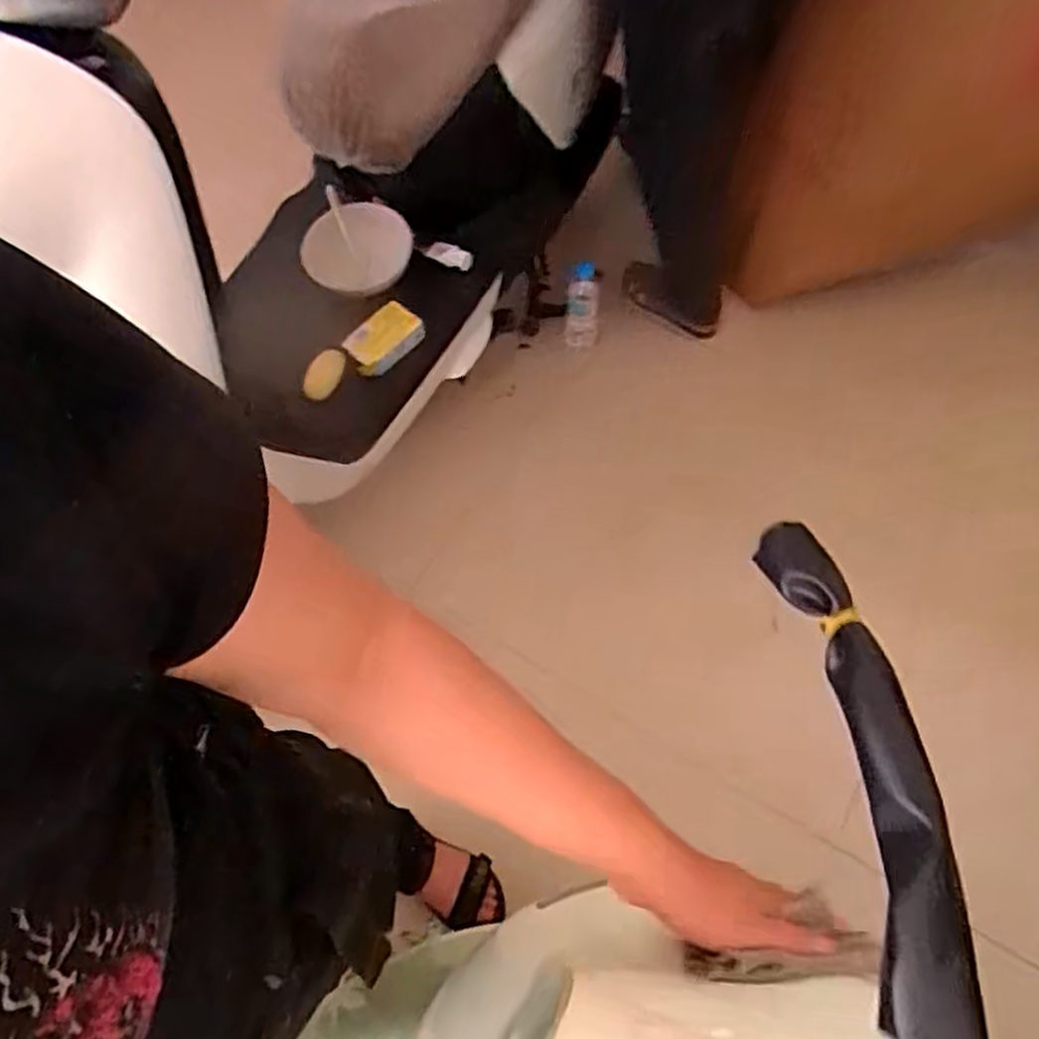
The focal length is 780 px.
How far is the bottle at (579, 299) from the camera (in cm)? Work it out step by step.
Opposite edges: (585, 260), (579, 347)
True size ~ 18.3 cm
Size in the image = sqrt((585 - 579)**2 + (347 - 260)**2) = 87 px
Depth = focal length * true size / size in the image = 780 * 18.3 / 87 = 164.1 cm
